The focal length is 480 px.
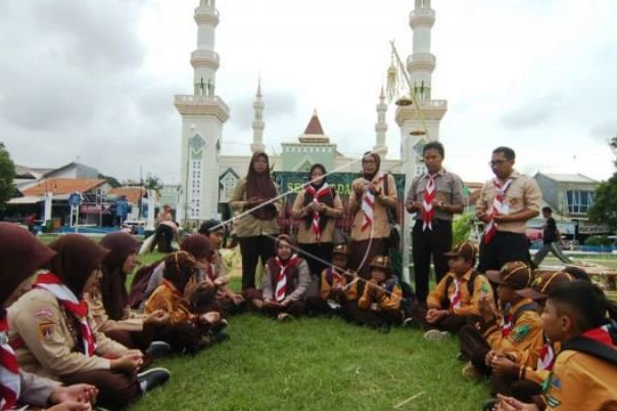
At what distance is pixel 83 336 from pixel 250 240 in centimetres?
335

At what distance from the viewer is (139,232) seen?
1077 inches

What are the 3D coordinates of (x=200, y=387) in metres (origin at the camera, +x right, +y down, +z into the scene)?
(-0.74, 1.25, 3.23)

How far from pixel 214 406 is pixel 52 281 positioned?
120 centimetres

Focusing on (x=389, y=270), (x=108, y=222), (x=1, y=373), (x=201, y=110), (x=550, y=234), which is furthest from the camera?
(x=108, y=222)

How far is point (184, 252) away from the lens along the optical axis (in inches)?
177

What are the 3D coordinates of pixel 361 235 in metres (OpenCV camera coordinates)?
(0.64, 0.37, 5.85)

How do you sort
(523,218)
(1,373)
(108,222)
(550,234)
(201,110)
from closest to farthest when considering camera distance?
(1,373) → (523,218) → (550,234) → (201,110) → (108,222)

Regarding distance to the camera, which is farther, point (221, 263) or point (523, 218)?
point (221, 263)

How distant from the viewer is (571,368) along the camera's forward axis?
1990 mm

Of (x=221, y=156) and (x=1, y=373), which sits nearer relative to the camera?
(x=1, y=373)

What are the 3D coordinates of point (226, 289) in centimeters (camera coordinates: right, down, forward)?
(-98, 100, 567)

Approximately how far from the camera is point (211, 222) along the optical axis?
6.90 metres

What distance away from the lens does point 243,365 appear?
370 centimetres

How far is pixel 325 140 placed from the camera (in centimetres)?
3317

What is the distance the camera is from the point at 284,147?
25762mm

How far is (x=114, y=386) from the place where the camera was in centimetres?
273

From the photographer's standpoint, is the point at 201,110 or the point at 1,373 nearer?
the point at 1,373

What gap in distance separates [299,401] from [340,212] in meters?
3.28

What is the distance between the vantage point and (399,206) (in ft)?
25.6

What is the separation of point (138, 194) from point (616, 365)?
43.1 meters

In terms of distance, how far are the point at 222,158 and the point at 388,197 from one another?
25418mm

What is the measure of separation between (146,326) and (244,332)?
1.15 m
